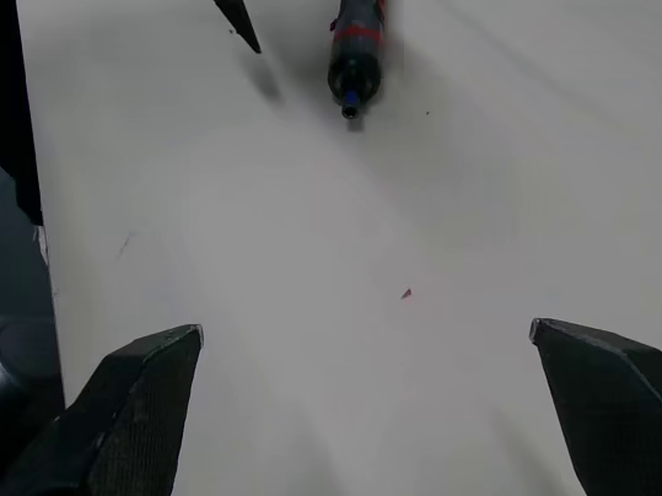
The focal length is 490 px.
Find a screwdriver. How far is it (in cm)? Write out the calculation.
Location: (356, 49)
Endpoints: (329, 57), (382, 60)
Apparent size = √((382 - 329)² + (60 - 57)²) = 53 px
Actual size ≈ 3.2 cm
Distance = focal length · actual size / apparent size = 490 · 3.2 / 53 = 29.6 cm
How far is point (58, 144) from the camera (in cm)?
31.5
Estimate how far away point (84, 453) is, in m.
0.058
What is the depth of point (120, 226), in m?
0.270
